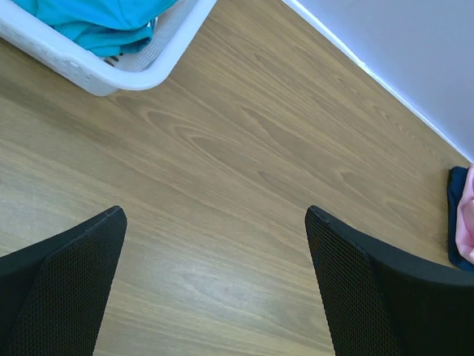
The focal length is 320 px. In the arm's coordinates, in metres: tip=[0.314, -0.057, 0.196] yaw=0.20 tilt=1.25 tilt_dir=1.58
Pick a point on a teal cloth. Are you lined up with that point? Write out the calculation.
Teal cloth: at (106, 14)
Going straight down, the gripper lands at: (121, 247)
Error right in the image ≈ -0.048 m
Error up in the image ≈ 0.211 m
Image right, in the arm's axes = (cos(yaw), sin(yaw)) = (cos(0.20), sin(0.20)) = (0.980, 0.199)
Image up, in the arm's axes = (-sin(yaw), cos(yaw)) = (-0.199, 0.980)
Move = error right × image right + error up × image up = -0.048 × (0.980, 0.199) + 0.211 × (-0.199, 0.980) = (-0.089, 0.197) m
Target = tip + move = (0.314, -0.057) + (-0.089, 0.197) = (0.225, 0.140) m
Length of the move = √((-0.089)² + 0.197²) = 0.216 m
Lined up (within 0.02 m)? 0.216 ≥ 0.02, so no
